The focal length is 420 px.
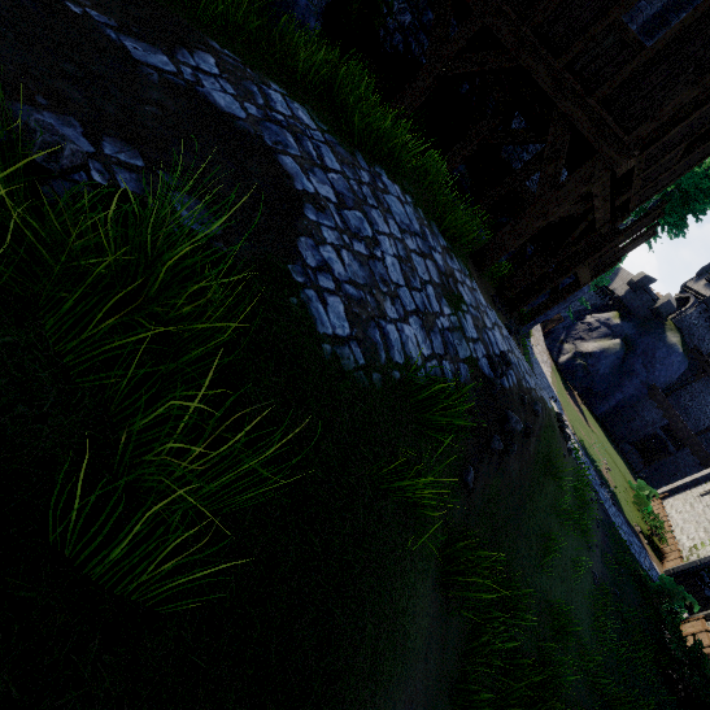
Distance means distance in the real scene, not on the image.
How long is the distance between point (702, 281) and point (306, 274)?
5266 centimetres

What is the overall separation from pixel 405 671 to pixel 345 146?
5.08 metres

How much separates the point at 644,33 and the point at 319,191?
63.4 ft

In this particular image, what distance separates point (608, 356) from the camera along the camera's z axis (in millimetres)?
37971

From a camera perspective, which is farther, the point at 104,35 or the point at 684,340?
the point at 684,340

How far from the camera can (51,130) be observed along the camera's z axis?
2.07 meters

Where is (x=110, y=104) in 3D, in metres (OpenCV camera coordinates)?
(-1.53, -1.58, 2.76)

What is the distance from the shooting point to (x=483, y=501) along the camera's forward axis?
194 inches

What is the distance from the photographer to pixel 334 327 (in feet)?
9.81

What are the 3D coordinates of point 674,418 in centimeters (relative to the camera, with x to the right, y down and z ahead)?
(3001, 600, 3709)

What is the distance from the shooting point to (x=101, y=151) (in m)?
2.44

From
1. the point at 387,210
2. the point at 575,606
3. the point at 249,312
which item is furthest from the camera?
the point at 575,606

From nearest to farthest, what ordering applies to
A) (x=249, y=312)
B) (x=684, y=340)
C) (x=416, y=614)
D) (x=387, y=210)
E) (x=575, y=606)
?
1. (x=249, y=312)
2. (x=416, y=614)
3. (x=387, y=210)
4. (x=575, y=606)
5. (x=684, y=340)

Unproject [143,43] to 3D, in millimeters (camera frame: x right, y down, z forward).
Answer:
(-1673, -2484, 3496)

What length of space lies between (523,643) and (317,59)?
333 inches

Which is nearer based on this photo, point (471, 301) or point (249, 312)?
point (249, 312)

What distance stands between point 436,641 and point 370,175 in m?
4.89

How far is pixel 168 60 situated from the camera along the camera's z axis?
3560 millimetres

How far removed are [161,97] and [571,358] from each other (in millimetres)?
42299

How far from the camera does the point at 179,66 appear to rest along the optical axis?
3607 millimetres

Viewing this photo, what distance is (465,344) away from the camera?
4.96 metres

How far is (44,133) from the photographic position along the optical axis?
203cm

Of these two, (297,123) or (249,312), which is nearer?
(249,312)
